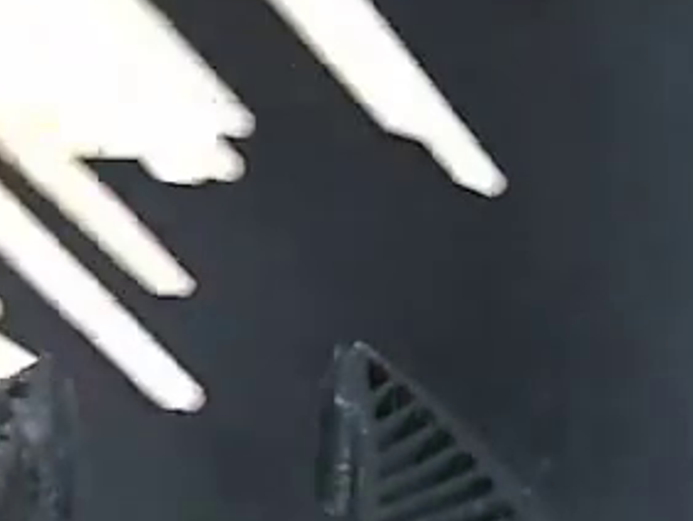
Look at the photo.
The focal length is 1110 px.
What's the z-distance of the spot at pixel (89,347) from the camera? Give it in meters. 0.199
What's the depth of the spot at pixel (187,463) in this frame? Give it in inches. 8.2
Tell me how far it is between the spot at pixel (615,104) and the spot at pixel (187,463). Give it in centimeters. 11.7
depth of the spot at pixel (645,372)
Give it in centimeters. 25.1
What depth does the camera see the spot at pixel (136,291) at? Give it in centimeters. 20.3
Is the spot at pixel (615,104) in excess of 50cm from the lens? no
